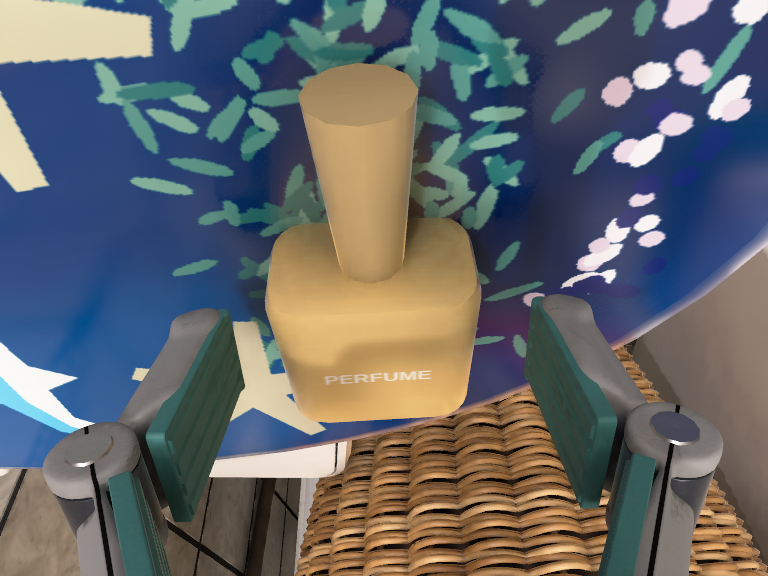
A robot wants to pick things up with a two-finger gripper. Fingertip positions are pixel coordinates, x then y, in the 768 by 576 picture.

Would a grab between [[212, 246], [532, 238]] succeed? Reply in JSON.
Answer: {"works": true}

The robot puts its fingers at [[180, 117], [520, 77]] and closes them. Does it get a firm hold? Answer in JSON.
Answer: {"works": false, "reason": "off_balance"}

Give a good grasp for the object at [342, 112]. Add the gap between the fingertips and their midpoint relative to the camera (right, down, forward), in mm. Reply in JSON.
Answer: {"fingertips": [[229, 253], [517, 241]], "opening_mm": 74, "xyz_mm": [-3, -10, 141]}

